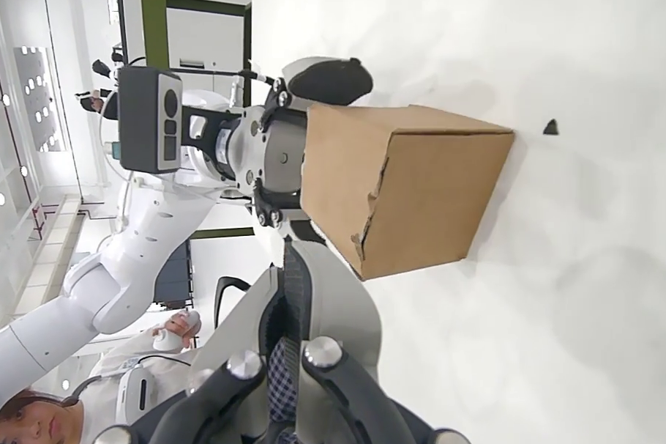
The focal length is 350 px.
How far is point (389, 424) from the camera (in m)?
0.07
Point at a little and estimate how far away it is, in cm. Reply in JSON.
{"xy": [379, 201], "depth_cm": 16.8}
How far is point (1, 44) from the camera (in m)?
5.18
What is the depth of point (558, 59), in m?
0.15
